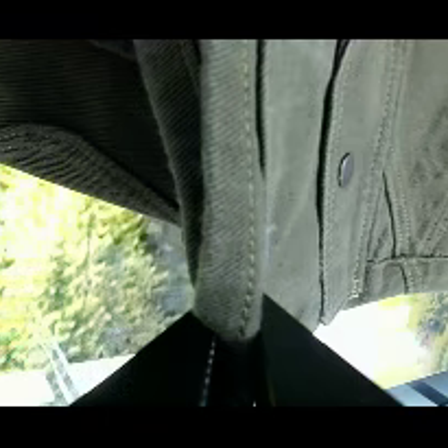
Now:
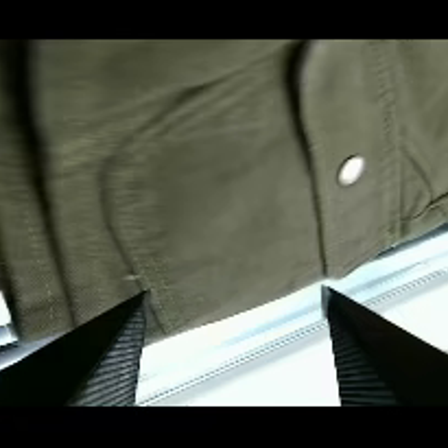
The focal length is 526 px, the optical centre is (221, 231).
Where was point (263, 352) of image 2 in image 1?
out of view
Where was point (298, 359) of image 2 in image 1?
out of view
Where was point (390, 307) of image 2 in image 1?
out of view
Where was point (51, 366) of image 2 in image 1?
on the gripper
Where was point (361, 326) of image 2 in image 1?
on the gripper
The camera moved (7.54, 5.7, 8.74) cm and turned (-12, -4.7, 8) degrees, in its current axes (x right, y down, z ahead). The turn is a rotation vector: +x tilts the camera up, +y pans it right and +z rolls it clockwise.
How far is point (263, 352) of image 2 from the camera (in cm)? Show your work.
In image 1: out of view, so can't triangulate
Estimated depth ≈ 33.4 cm
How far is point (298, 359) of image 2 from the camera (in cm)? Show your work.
In image 1: out of view, so can't triangulate
Estimated depth ≈ 35.4 cm
